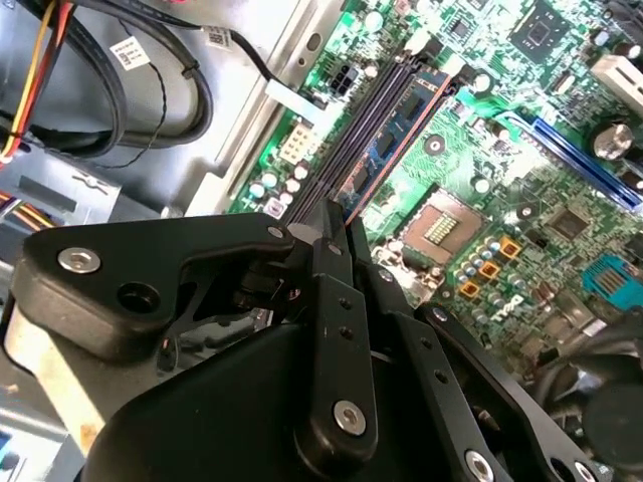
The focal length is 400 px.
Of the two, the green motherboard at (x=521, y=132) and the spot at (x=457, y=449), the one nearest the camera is the spot at (x=457, y=449).
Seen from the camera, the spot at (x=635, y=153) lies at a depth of 0.224 metres.
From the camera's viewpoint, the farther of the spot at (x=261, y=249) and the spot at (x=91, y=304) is the spot at (x=261, y=249).
